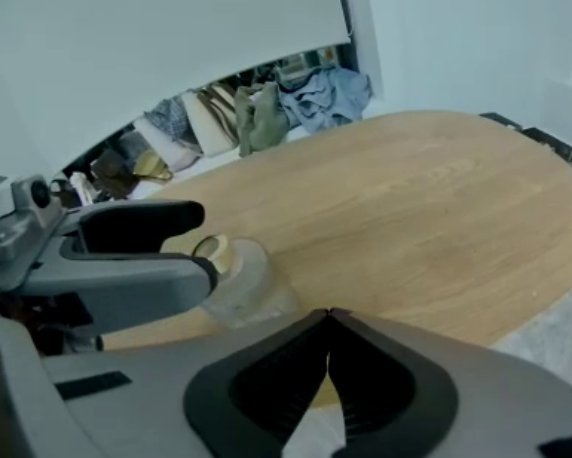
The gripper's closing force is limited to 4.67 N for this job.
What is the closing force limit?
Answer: The closing force limit is 4.67 N.
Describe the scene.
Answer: A light wood surface with a rounded edge fills much of the view, with grey and black gripper parts in the foreground. A whitish translucent object with a yellowish top is by the gripper on the left. Behind the surface are folded and crumpled fabrics and other assorted items, near pale walls.
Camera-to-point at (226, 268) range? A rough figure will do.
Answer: As far as I can tell, the point at (226, 268) is 156 millimeters from the camera.
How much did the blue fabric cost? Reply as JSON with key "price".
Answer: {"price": "can't tell from the photo"}
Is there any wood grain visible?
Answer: Yes, there is.
